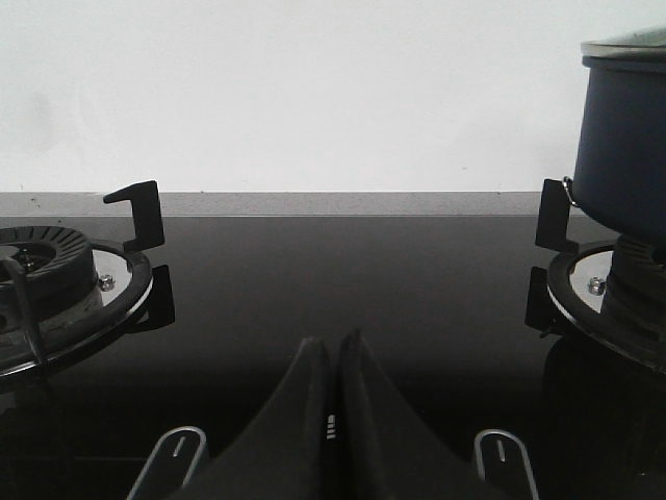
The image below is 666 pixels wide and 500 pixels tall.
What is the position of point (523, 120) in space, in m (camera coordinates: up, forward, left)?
(0.112, 0.532, -0.196)

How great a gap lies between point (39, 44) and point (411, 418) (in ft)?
1.883

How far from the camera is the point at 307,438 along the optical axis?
7.5 cm

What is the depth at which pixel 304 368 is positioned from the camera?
3.79 inches

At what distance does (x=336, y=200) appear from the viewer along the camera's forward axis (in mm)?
537

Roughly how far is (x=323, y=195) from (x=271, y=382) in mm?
313

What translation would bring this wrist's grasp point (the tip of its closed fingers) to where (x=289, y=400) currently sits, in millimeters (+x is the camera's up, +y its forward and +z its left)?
(5, -31, 7)

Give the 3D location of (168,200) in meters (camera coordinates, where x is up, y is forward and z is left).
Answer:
(0.031, 0.550, 0.177)

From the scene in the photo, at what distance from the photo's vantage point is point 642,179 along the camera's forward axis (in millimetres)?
246

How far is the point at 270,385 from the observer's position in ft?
0.854

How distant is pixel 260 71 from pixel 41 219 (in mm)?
257

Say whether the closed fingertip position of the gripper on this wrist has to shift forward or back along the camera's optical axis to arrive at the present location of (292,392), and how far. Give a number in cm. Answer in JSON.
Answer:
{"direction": "back", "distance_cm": 2.9}

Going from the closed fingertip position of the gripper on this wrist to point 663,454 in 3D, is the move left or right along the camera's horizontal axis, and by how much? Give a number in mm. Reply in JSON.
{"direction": "right", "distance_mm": 136}

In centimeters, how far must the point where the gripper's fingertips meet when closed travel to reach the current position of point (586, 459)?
15.3

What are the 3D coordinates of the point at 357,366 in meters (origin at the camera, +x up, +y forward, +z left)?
(-0.026, 0.098, -0.005)

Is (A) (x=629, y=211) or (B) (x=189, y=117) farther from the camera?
(B) (x=189, y=117)

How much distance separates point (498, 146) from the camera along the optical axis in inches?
21.33

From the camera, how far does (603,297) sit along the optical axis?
31.0 cm

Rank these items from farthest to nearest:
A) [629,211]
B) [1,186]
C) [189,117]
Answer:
[1,186] → [189,117] → [629,211]

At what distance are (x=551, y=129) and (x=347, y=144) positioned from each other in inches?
8.31

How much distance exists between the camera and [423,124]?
0.536 m

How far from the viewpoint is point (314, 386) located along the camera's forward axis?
0.294 feet

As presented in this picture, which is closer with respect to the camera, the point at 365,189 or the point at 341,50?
the point at 341,50

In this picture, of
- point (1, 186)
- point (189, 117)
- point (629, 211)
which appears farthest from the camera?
point (1, 186)

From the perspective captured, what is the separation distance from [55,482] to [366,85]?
1.399 feet

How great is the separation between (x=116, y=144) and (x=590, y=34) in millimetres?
494

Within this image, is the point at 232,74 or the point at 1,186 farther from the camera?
the point at 1,186
